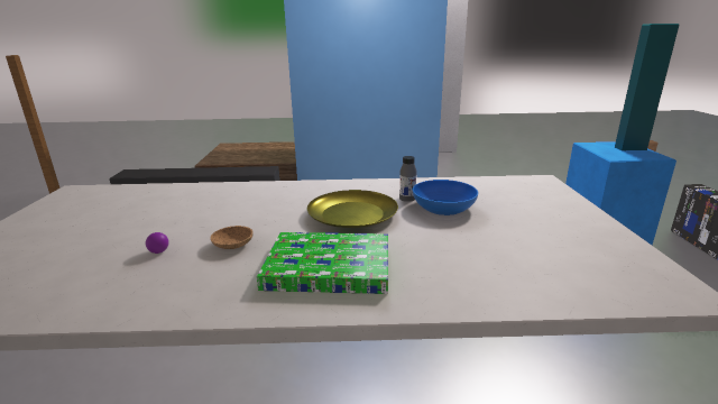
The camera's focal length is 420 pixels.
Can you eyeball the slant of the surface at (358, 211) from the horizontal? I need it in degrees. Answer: 0
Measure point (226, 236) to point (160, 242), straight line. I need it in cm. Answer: 12.7
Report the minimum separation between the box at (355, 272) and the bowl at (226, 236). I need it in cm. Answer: 5.8
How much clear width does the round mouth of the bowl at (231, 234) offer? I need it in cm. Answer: 7.9
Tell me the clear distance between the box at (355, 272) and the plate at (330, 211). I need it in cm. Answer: 5.0
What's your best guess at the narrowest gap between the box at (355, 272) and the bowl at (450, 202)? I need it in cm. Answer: 17.1
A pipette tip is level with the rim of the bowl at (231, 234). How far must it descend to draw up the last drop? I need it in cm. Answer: 2.0
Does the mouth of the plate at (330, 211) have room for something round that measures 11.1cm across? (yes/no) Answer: Yes.
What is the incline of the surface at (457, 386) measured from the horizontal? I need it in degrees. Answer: 0
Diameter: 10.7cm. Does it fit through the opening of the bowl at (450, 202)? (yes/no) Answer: Yes.
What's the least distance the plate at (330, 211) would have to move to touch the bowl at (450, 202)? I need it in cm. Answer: 4.4
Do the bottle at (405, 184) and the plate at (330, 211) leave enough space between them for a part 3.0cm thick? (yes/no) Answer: Yes.
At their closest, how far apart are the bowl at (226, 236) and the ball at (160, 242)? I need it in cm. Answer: 8.2
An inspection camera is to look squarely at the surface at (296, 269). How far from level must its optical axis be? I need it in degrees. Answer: 90
